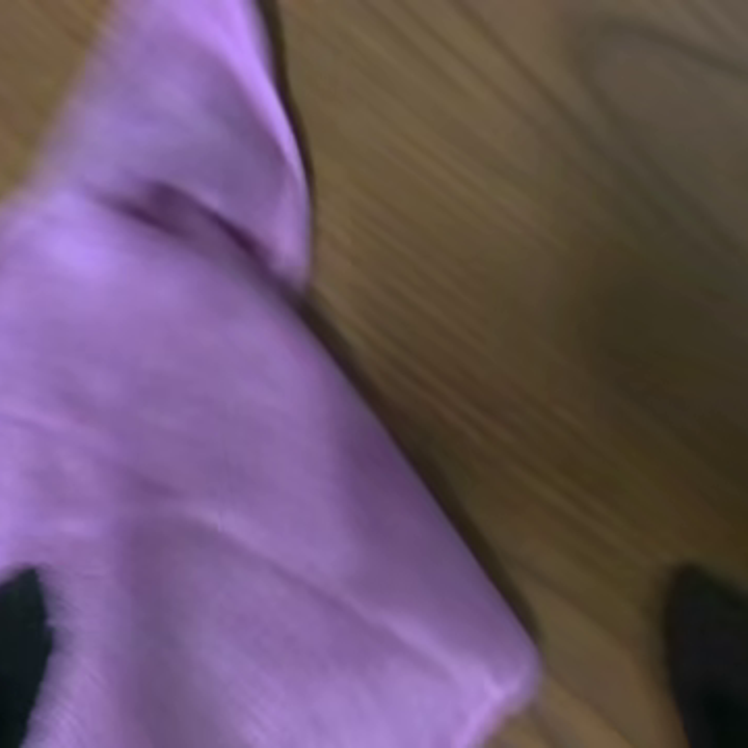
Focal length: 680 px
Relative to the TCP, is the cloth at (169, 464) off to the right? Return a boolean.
false

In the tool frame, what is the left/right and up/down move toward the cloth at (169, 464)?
left 6.0 cm, down 5.1 cm

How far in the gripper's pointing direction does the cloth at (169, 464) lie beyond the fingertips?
12.1 cm

